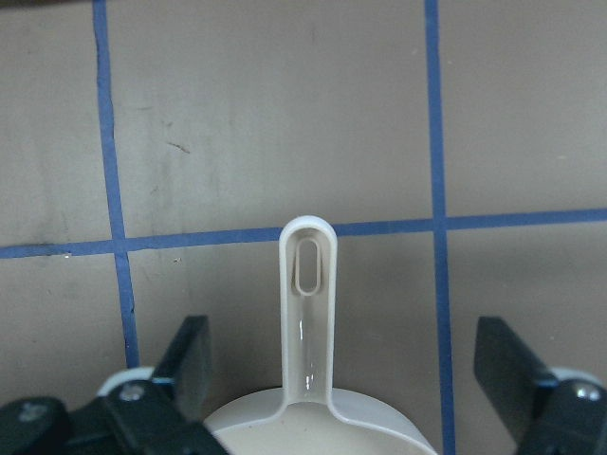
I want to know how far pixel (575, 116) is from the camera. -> I'd estimate 0.310 m.
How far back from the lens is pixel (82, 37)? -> Roughly 0.313 m from the viewpoint.
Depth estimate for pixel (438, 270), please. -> Maybe 0.316 m.
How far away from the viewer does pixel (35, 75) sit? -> 0.315 m.
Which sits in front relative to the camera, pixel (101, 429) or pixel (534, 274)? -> Pretty sure it's pixel (101, 429).
